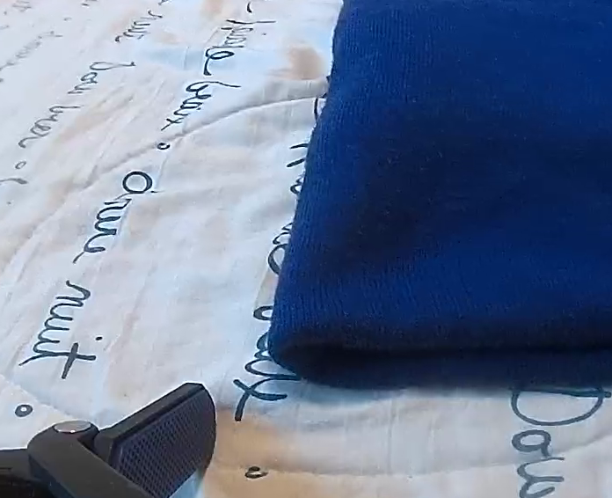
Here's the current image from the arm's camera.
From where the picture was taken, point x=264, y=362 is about 16.8 cm away.
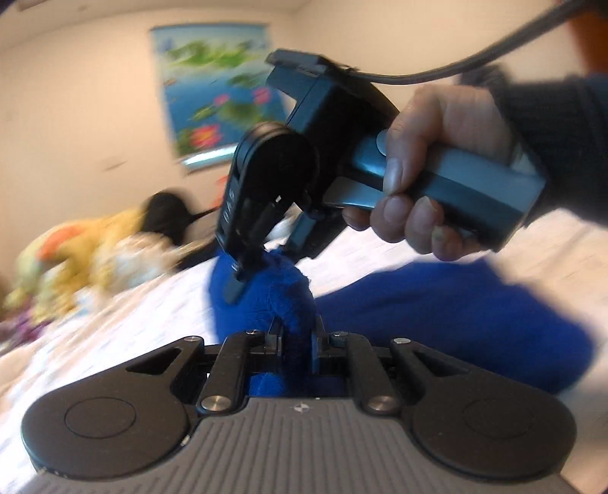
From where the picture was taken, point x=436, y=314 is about 25.9 cm away.
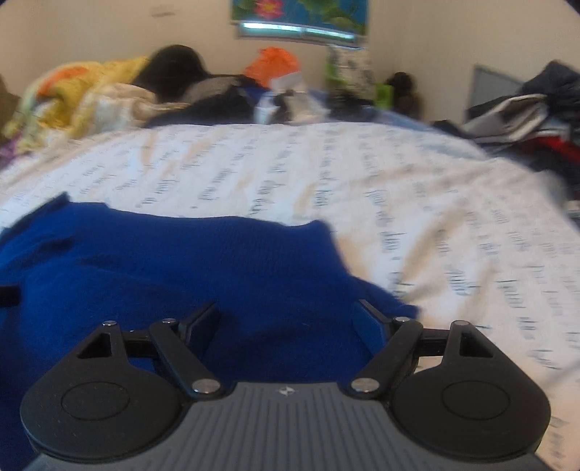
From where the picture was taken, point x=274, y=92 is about 66.2 cm away.
